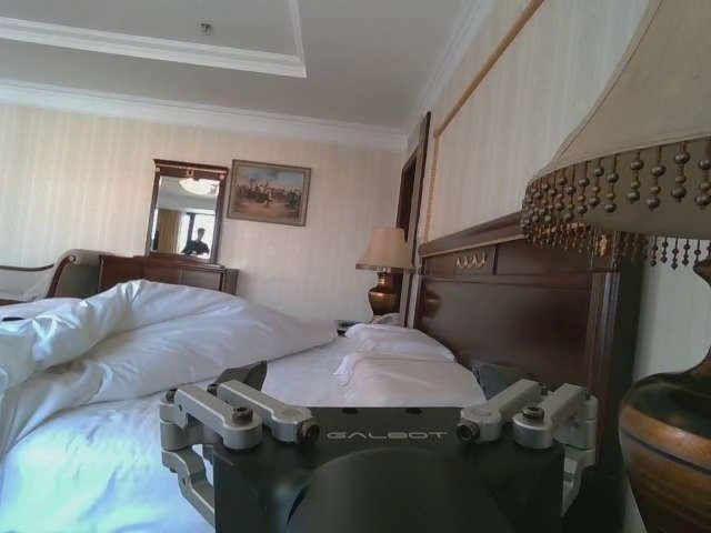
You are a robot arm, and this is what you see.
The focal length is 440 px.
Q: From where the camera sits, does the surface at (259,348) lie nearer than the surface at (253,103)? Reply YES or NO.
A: YES
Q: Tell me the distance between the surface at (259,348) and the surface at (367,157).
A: 3.33 m
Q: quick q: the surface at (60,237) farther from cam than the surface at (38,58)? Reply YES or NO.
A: YES
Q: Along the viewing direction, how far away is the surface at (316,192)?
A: 4.49 m
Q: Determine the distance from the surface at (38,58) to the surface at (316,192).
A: 2.66 m
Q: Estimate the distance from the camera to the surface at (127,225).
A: 4.40 m
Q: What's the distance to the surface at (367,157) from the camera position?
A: 4.52 m
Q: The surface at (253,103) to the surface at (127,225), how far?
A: 1.78 m
